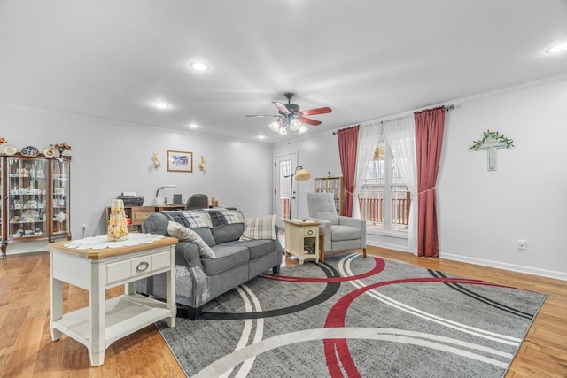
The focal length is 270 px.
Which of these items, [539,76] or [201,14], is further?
[539,76]

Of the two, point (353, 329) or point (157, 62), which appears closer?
point (353, 329)

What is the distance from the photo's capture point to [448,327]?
6.93ft

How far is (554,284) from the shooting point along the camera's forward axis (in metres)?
3.09

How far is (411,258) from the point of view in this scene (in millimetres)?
4285

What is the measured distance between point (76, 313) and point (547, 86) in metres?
5.50

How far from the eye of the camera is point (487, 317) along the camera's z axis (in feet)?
7.47

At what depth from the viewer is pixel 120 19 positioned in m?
2.17

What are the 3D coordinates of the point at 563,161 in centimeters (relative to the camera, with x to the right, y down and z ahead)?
(342, -34, 326)

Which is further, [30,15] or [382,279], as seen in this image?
[382,279]

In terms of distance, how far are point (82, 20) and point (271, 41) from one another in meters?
1.56

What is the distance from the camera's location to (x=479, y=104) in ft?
12.8

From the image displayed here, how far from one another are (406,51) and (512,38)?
35.4 inches

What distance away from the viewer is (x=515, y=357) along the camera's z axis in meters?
1.74

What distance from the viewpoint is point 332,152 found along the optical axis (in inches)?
237

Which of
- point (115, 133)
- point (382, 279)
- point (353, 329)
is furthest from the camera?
point (115, 133)

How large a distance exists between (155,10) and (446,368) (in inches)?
126

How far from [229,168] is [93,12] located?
4.85m

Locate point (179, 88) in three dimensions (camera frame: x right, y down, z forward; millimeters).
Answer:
(-1398, -1357, 3588)

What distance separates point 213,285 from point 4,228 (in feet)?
13.3

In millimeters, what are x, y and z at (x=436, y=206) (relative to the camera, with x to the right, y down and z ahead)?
(2465, 286, 4309)

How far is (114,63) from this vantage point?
2.88 metres

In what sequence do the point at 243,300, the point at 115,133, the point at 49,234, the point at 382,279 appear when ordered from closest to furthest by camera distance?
the point at 243,300 → the point at 382,279 → the point at 49,234 → the point at 115,133
